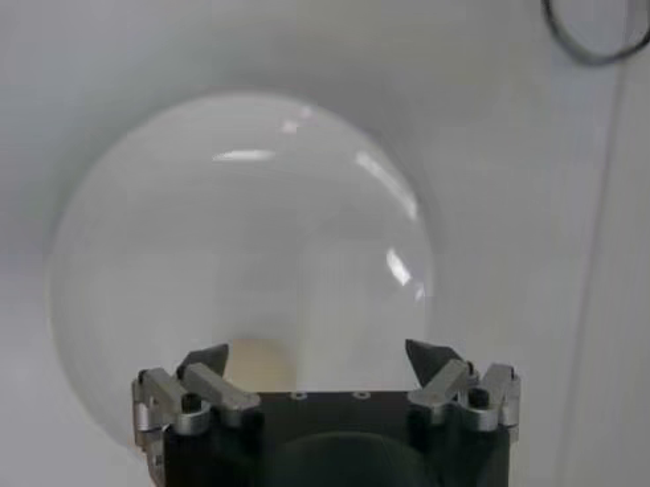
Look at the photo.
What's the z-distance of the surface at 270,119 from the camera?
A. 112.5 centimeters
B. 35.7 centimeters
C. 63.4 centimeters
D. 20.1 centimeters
B.
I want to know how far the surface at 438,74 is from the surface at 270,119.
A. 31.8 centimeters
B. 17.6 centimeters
B.
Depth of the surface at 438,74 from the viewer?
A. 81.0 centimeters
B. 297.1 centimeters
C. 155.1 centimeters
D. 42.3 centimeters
D.
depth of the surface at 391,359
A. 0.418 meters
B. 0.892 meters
A.
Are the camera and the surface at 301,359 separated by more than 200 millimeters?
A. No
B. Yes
B.
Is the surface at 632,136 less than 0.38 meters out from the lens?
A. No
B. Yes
A.
